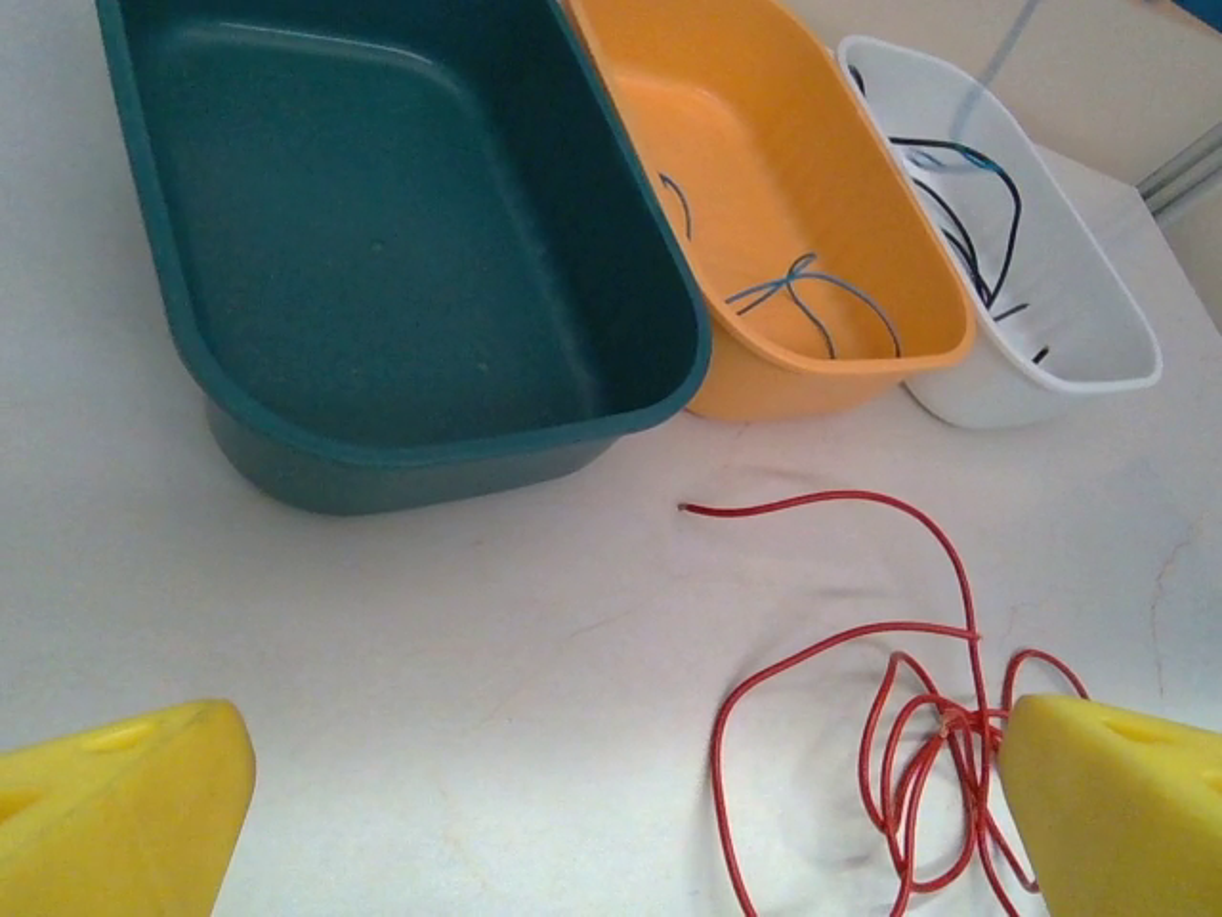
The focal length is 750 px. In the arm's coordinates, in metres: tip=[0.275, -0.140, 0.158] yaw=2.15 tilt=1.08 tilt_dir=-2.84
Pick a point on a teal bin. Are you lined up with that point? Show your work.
Teal bin: at (430, 295)
Where the gripper would land, going straight down: (381, 840)
Offset right in the picture ≈ -0.013 m, after correcting for the viewing angle (in raw pixels, the point is right of the landing spot)
Offset up in the picture ≈ 0.188 m
Picture right, in the arm's axes = (cos(yaw), sin(yaw)) = (cos(2.15), sin(2.15)) = (-0.547, 0.837)
Picture up, in the arm's axes = (-sin(yaw), cos(yaw)) = (-0.837, -0.547)
Move = offset right × picture right + offset up × picture up = -0.013 × (-0.547, 0.837) + 0.188 × (-0.837, -0.547) = (-0.150, -0.114) m
New position = tip + move = (0.275, -0.140) + (-0.150, -0.114) = (0.125, -0.254) m
Distance to move = √((-0.150)² + (-0.114)²) = 0.188 m
Lined up (within 0.02 m)? 0.188 ≥ 0.02, so no
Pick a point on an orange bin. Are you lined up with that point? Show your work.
Orange bin: at (770, 167)
Where the gripper would land, going straight down: (381, 840)
Offset right in the picture ≈ 0.160 m
Offset up in the picture ≈ 0.351 m
Picture right, in the arm's axes = (cos(yaw), sin(yaw)) = (cos(2.15), sin(2.15)) = (-0.547, 0.837)
Picture up, in the arm's axes = (-sin(yaw), cos(yaw)) = (-0.837, -0.547)
Move = offset right × picture right + offset up × picture up = 0.160 × (-0.547, 0.837) + 0.351 × (-0.837, -0.547) = (-0.381, -0.058) m
New position = tip + move = (0.275, -0.140) + (-0.381, -0.058) = (-0.106, -0.198) m
Distance to move = √((-0.381)² + (-0.058)²) = 0.385 m
Lined up (within 0.02 m)? 0.385 ≥ 0.02, so no
